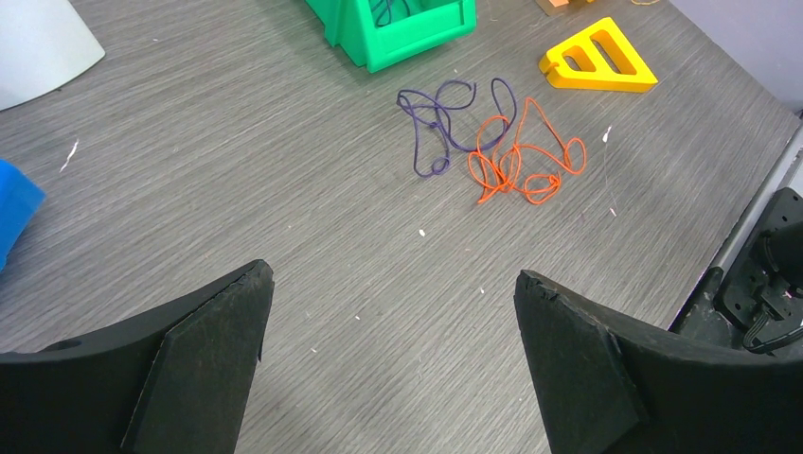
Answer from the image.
Splitting the photo down the middle, which half would be safe to throw away if the yellow triangle at pixel [595, 78] is needed, right or left?
left
Which way should the camera turn, left or right, for the blue bin at pixel [21, 194] to still be visible after whatever is at the centre of the current view has left the frame?
left
Suppose the photo fades out column by column, beginning on the right. Is the blue bin at pixel [21, 194] gone before the middle of the picture?
no
